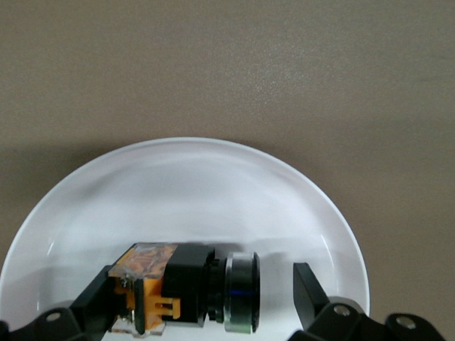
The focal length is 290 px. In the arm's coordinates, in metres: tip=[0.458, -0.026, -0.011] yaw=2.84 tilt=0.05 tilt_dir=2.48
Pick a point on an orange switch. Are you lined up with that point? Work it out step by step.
Orange switch: at (187, 286)
Where the gripper would land: (206, 269)
Offset right in the picture ≈ -0.008 m
Offset up in the picture ≈ 0.011 m, after correcting for the viewing angle (in raw pixels, the point is below the landing spot)
Picture right, in the arm's axes = (cos(yaw), sin(yaw)) = (cos(2.84), sin(2.84)) = (-0.955, 0.297)
Picture up, in the arm's axes = (-sin(yaw), cos(yaw)) = (-0.297, -0.955)
Move = offset right · picture right + offset up · picture up = -0.008 · (-0.955, 0.297) + 0.011 · (-0.297, -0.955) = (0.004, -0.013) m
New position = tip + move = (0.458, -0.026) + (0.004, -0.013) = (0.462, -0.039) m
Length of the move = √(0.004² + (-0.013)²) = 0.014 m
Lined up (within 0.02 m)? 0.014 < 0.02, so yes
